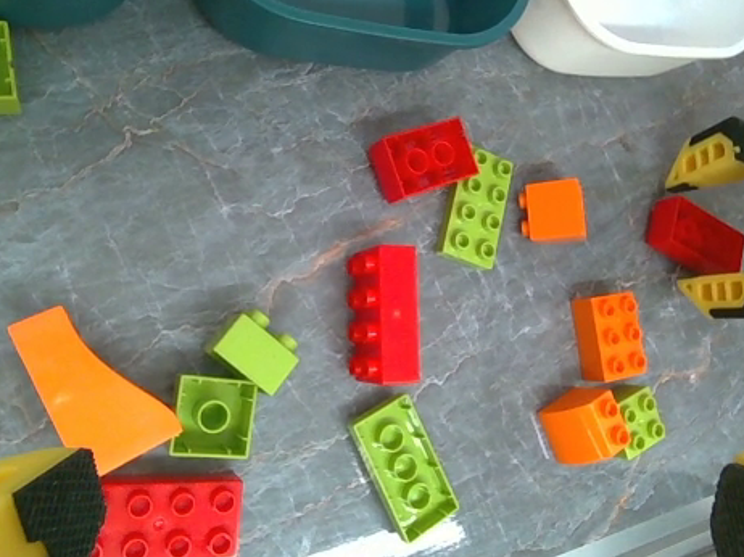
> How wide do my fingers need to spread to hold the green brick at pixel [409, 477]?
3.3 cm
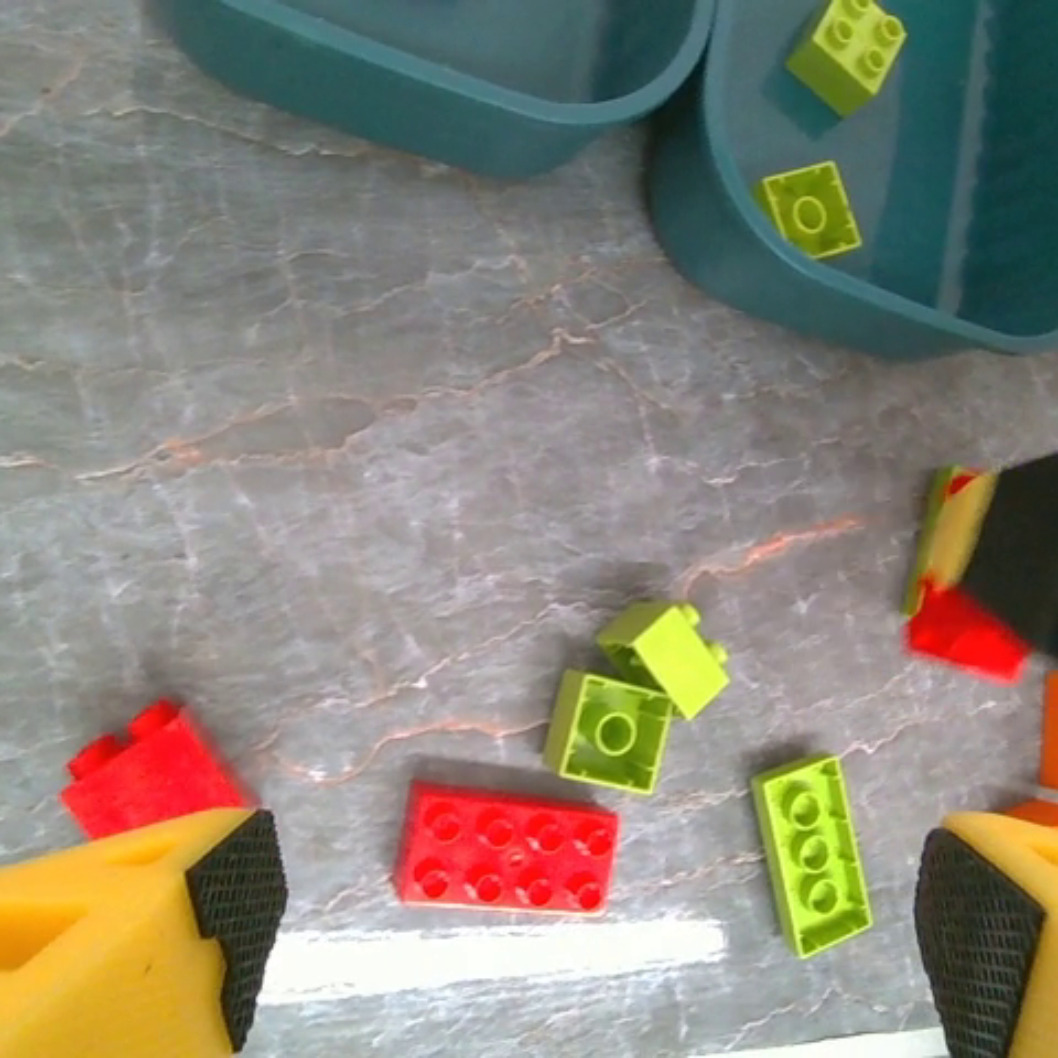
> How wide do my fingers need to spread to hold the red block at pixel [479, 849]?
3.2 cm
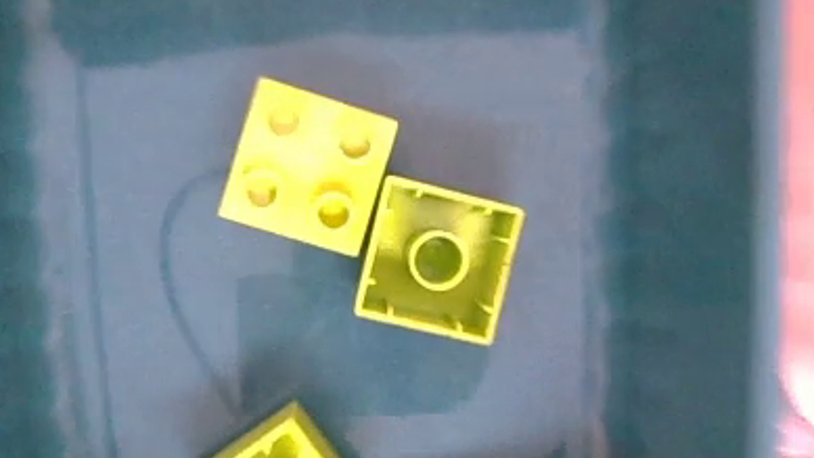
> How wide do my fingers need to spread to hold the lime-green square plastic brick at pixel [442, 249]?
3.2 cm
